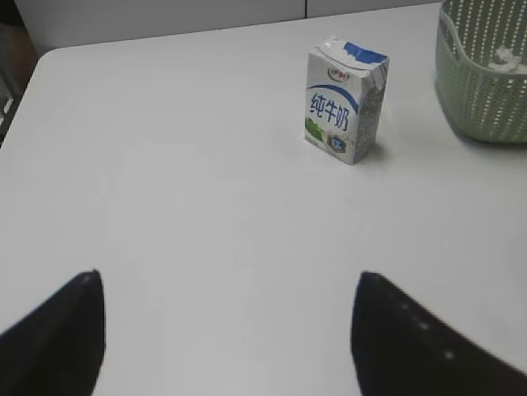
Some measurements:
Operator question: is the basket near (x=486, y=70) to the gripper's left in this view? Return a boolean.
False

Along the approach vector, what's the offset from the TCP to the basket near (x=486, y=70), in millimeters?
Approximately 331 millimeters.

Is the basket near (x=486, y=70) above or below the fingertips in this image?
Above.

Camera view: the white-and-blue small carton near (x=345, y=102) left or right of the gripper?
Right.

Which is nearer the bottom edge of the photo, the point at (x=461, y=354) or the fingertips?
The point at (x=461, y=354).

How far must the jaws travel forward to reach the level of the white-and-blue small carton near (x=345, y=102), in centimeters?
Approximately 33.2 centimeters.

